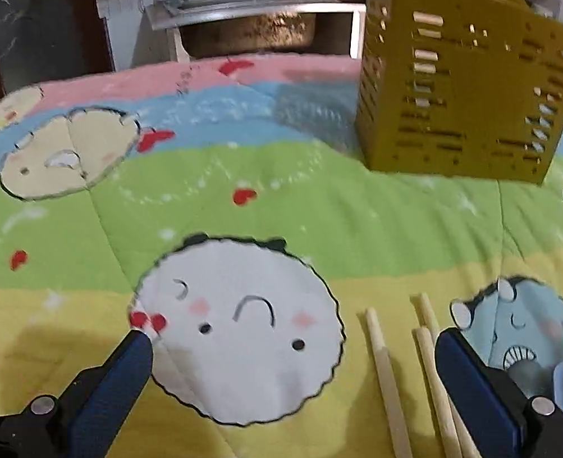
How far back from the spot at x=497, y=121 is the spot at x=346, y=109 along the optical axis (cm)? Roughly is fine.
9 cm
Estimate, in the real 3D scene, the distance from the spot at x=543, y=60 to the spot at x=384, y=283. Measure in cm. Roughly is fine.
18 cm
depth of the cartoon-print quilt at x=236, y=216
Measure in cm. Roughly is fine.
19 cm
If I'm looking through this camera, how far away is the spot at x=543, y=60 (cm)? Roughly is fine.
16 cm
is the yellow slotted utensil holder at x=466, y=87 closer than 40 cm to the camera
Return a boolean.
true
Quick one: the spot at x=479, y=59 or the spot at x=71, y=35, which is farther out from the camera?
the spot at x=71, y=35
